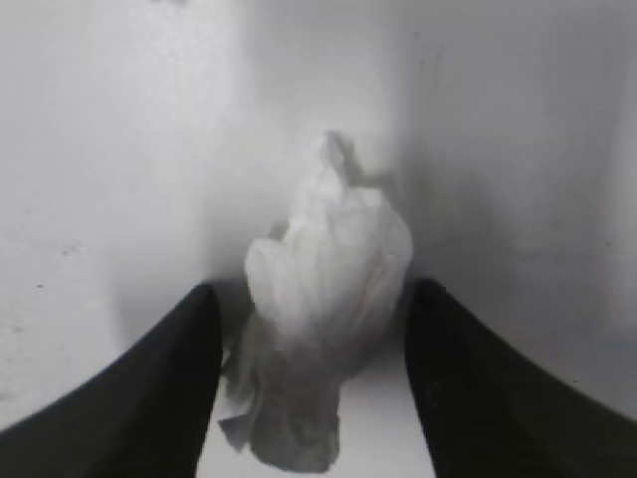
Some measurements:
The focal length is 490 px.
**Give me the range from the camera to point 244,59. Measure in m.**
0.111

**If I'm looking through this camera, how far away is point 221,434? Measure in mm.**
154

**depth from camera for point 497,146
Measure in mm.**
118

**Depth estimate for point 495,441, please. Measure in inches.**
2.8

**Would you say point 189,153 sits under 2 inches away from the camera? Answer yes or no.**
no

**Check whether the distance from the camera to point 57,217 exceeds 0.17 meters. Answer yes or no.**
no

